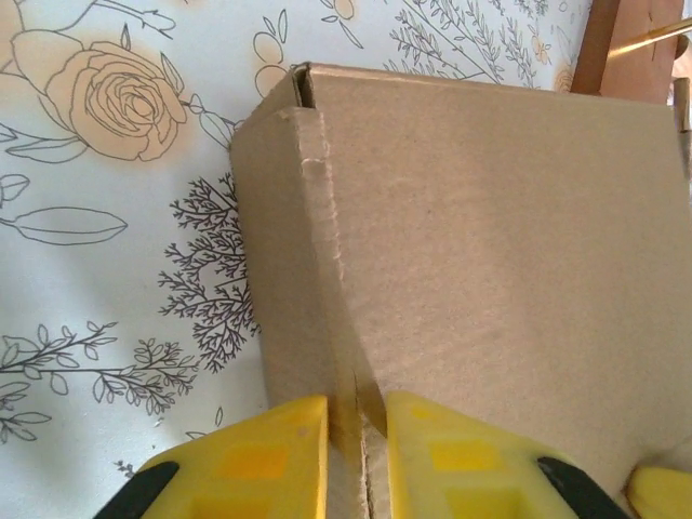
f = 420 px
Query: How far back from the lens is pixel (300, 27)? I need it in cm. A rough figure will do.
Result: 13 cm
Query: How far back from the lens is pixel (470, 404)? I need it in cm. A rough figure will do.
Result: 11 cm
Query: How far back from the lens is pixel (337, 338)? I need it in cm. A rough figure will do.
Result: 9 cm
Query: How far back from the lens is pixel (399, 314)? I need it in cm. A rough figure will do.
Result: 10 cm
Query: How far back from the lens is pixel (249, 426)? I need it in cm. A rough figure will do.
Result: 8 cm
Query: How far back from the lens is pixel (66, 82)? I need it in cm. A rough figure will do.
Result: 9 cm
